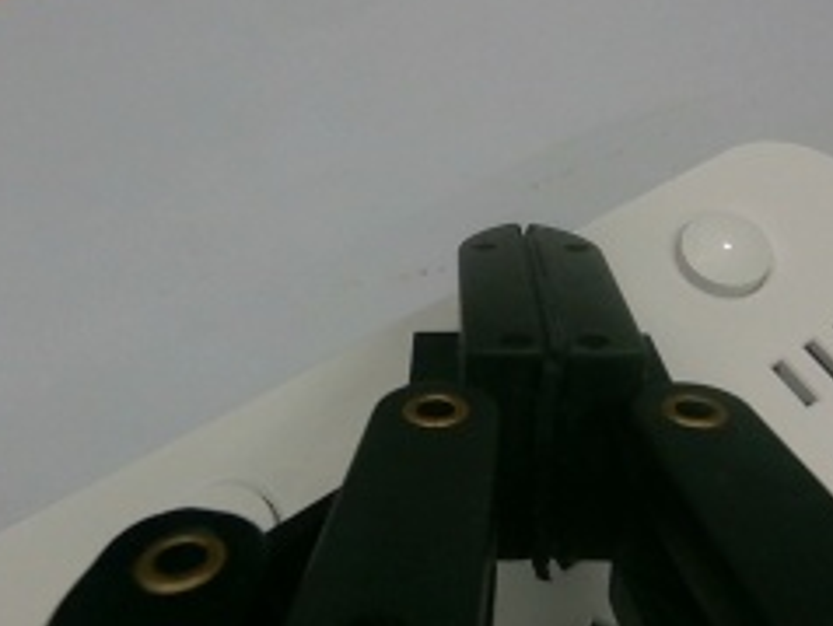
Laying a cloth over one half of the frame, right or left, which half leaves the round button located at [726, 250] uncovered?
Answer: left
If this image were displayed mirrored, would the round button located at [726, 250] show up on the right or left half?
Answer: left
